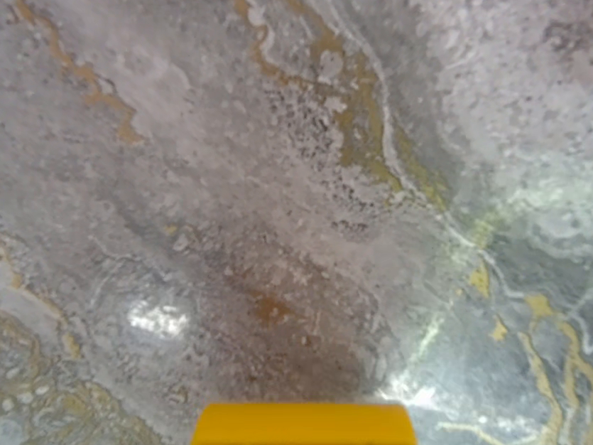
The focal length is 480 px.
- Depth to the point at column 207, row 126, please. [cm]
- 9.8 centimetres
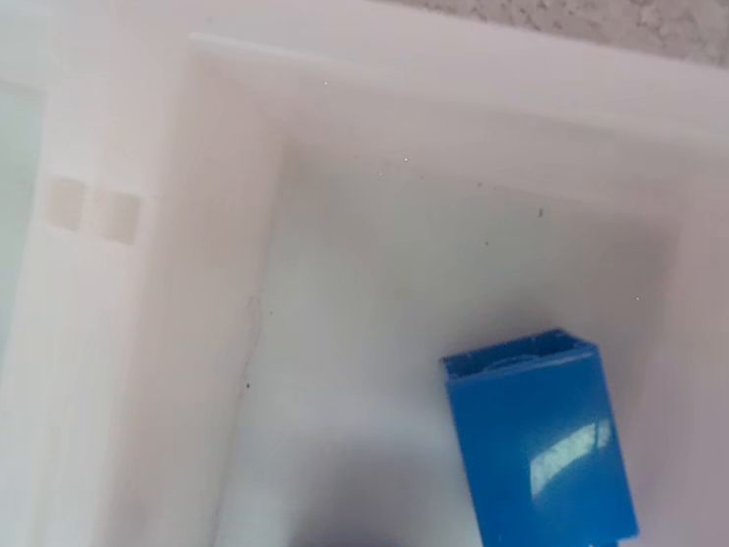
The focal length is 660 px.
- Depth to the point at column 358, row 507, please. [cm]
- 17.2 centimetres
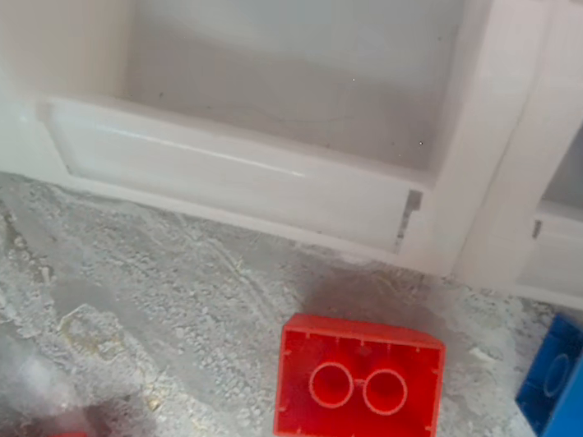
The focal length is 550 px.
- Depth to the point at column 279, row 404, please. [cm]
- 16.2 centimetres
